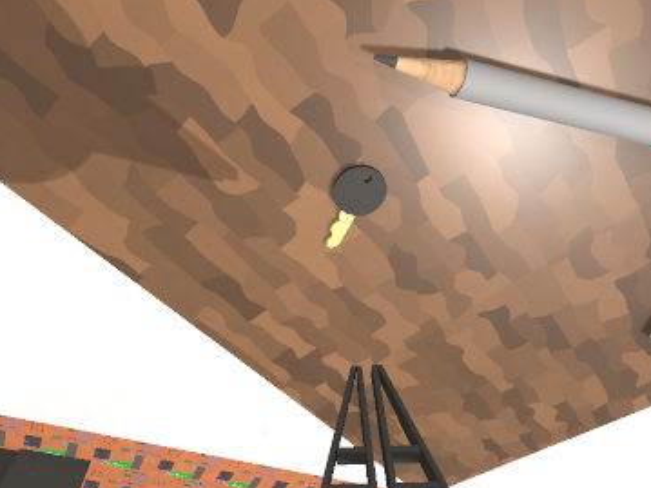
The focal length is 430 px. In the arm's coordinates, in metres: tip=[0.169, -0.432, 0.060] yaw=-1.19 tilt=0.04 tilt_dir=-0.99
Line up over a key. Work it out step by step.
Key: pixel (356, 198)
Spot straight below the gripper: (339, 227)
Error right in the picture ≈ 0.007 m
Error up in the picture ≈ 0.015 m
Picture right, in the arm's axes = (cos(yaw), sin(yaw)) = (cos(-1.19), sin(-1.19)) = (0.372, -0.928)
Picture up, in the arm's axes = (-sin(yaw), cos(yaw)) = (0.928, 0.372)
Move = error right × picture right + error up × picture up = 0.007 × (0.372, -0.928) + 0.015 × (0.928, 0.372) = (0.017, -0.001) m
New position = tip + move = (0.169, -0.432) + (0.017, -0.001) = (0.186, -0.433) m
Distance to move = √(0.017² + (-0.001)²) = 0.017 m
Lined up to begin with (within 0.02 m)? 0.017 < 0.02, so yes
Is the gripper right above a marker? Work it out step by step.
Marker: pixel (550, 100)
Spot straight below the gripper: (339, 227)
Error right in the picture ≈ 0.078 m
Error up in the picture ≈ 0.059 m
Picture right, in the arm's axes = (cos(yaw), sin(yaw)) = (cos(-1.19), sin(-1.19)) = (0.372, -0.928)
Picture up, in the arm's axes = (-sin(yaw), cos(yaw)) = (0.928, 0.372)
Move = error right × picture right + error up × picture up = 0.078 × (0.372, -0.928) + 0.059 × (0.928, 0.372) = (0.084, -0.050) m
New position = tip + move = (0.169, -0.432) + (0.084, -0.050) = (0.253, -0.482) m
Distance to move = √(0.084² + (-0.050)²) = 0.098 m
Lined up (within 0.02 m)? 0.098 ≥ 0.02, so no
